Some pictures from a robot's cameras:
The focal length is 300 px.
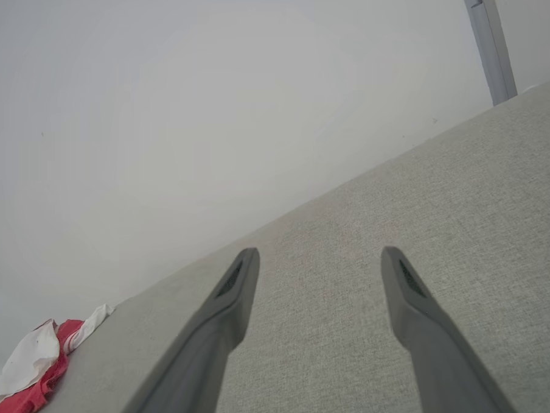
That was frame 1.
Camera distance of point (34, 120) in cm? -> The camera is 65.1 cm from point (34, 120).
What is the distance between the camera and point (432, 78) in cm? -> Its depth is about 51.0 cm.
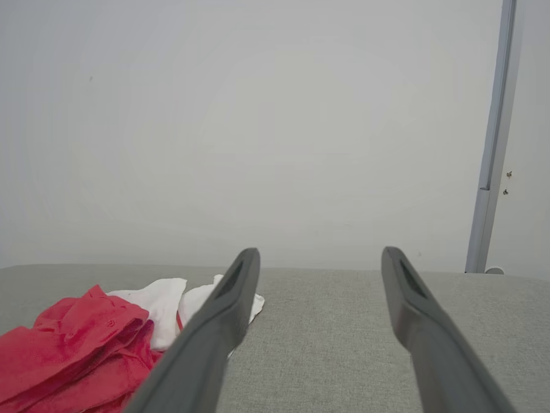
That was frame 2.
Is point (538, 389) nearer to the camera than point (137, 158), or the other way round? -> Closer: point (538, 389)
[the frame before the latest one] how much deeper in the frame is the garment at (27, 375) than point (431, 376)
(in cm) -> The garment at (27, 375) is farther by 46.1 cm.
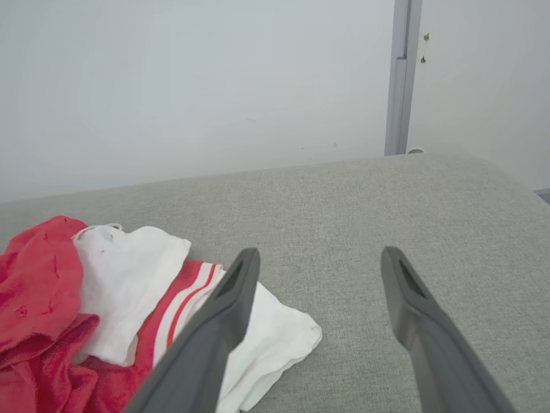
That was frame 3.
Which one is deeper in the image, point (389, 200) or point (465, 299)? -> Point (389, 200), I'd say.
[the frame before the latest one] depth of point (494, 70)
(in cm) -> Point (494, 70) sits about 49.6 cm away.
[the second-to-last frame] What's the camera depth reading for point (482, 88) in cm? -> It's about 50.7 cm away.
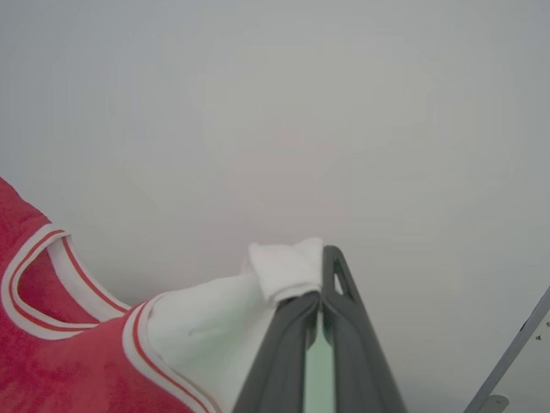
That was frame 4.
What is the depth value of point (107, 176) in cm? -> The depth is 61.8 cm.
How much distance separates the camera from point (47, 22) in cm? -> That's 54.3 cm.
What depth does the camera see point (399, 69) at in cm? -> That's 35.6 cm.
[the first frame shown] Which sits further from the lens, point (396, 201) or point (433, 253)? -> My answer is point (396, 201).
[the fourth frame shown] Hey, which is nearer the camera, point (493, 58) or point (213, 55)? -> Going with point (493, 58).
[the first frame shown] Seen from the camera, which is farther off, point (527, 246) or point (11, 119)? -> point (11, 119)
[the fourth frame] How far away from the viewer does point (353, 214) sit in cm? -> Approximately 44.4 cm.
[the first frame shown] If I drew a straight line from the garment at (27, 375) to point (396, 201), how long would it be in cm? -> Just about 65.3 cm.
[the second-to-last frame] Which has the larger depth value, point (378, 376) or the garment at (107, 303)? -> The garment at (107, 303) is the farther one.
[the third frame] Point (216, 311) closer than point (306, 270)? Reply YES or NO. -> YES
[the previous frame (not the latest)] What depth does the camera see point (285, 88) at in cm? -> Roughly 54.0 cm from the viewpoint.
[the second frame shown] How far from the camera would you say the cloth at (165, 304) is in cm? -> I'd estimate 32.5 cm.
